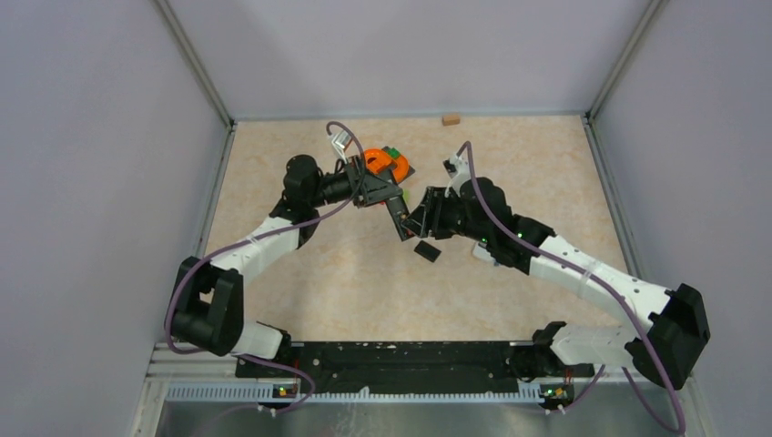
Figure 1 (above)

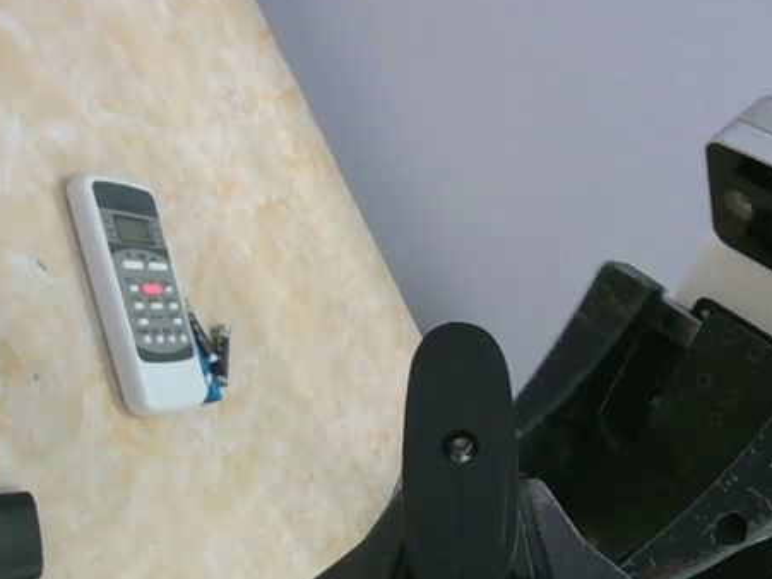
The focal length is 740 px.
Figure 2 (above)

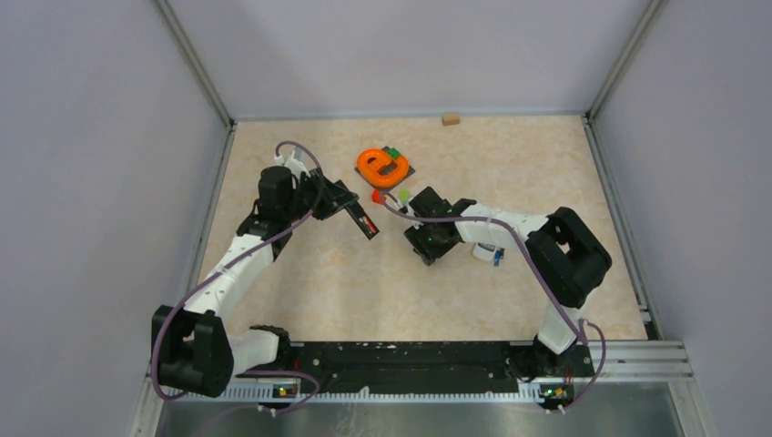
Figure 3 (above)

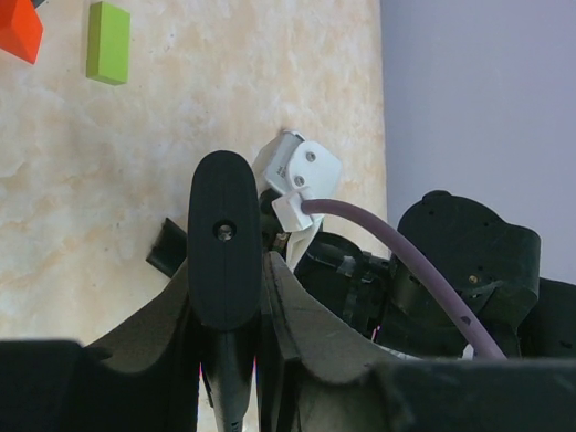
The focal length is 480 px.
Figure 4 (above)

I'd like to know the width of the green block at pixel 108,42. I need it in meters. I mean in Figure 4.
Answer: ~0.03 metres
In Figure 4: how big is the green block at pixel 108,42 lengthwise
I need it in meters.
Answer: ~0.05 metres
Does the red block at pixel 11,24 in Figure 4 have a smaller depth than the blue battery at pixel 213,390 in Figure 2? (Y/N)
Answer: Y
